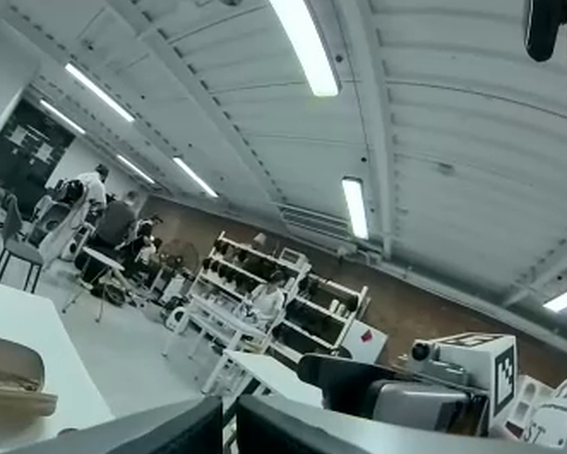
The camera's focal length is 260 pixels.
Where along the depth axis is the surface at (269, 225), counting from the camera? In centimetres, please.
471
I want to know how far the surface at (261, 424) is from the camera. In centimetres, please.
7
The surface at (326, 191) or the surface at (286, 240): which one is nearer the camera?
surface at (326, 191)
From where the camera stands, is the surface at (242, 59) or the surface at (322, 194) closer?
surface at (242, 59)
Need depth of the surface at (269, 262) from the camera. In centimetres, please.
435
The surface at (269, 262) from the surface at (286, 240), distance? In centimetres, please.
56
